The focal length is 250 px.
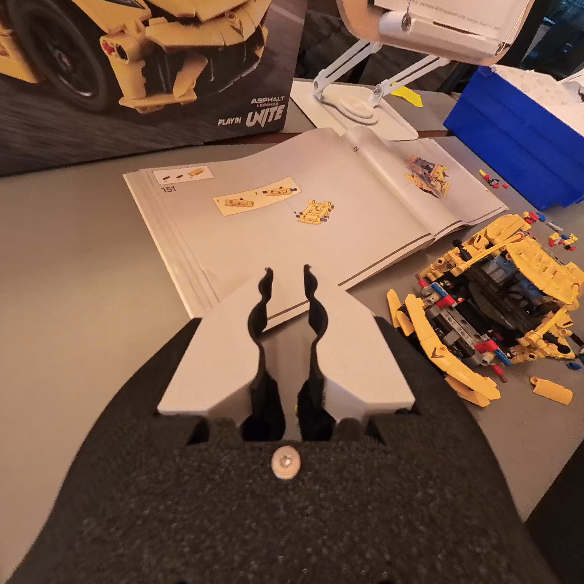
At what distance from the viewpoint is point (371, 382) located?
70 millimetres

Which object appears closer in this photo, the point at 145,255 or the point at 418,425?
the point at 418,425

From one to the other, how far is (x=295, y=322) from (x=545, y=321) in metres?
0.236

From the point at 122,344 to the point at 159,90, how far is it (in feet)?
0.708

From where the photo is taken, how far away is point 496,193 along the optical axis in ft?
1.419

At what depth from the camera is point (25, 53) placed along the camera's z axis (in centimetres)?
15.4

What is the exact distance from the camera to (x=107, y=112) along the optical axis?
7.95 inches

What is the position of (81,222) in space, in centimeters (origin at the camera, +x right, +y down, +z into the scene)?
(-16.6, -5.5, 19.3)

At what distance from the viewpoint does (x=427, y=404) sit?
0.065 m

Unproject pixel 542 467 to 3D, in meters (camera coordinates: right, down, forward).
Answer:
(0.205, 0.144, 0.201)

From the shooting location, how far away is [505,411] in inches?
8.56

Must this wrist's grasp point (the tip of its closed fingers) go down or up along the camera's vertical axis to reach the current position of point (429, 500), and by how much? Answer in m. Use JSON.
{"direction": "down", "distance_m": 0.052}

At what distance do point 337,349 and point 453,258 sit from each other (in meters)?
0.219

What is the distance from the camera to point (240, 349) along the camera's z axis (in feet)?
0.265

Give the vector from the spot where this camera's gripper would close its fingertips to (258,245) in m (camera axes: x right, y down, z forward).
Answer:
(-0.031, -0.028, 0.073)

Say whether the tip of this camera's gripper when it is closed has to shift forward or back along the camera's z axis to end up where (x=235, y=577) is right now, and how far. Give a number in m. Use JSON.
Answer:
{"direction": "back", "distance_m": 0.116}

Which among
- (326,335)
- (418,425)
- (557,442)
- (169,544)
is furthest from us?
(557,442)

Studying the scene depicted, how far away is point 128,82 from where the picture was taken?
0.644 feet

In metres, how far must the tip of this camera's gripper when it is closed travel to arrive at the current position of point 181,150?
0.214

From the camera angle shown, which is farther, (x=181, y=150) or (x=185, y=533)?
(x=181, y=150)

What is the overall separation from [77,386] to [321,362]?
155 mm

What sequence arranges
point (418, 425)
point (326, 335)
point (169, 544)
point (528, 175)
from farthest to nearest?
1. point (528, 175)
2. point (326, 335)
3. point (418, 425)
4. point (169, 544)

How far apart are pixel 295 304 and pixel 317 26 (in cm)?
375.6

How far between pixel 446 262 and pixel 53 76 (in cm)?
35.3

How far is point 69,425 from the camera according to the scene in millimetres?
135

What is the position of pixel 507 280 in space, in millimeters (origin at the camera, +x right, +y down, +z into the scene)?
(216, -11, 246)

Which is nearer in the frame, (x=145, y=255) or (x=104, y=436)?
(x=104, y=436)
